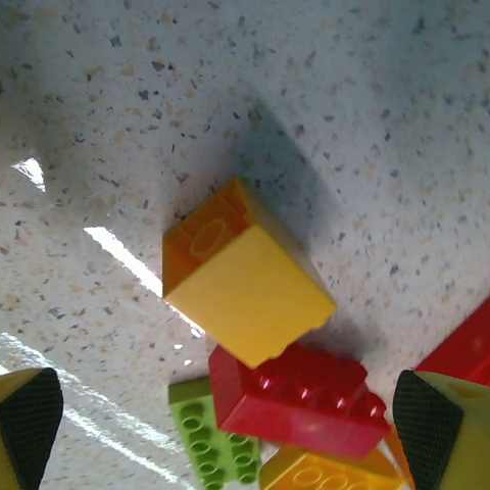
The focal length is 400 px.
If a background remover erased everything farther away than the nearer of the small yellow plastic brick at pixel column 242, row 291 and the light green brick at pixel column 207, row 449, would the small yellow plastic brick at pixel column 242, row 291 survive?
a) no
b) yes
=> b)
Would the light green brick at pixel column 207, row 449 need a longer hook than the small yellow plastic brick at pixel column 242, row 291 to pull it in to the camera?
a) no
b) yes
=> b)
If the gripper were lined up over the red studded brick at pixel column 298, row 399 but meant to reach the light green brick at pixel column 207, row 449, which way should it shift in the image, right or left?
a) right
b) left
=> b)
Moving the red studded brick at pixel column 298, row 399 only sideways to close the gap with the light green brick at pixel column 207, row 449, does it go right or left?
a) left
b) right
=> a)
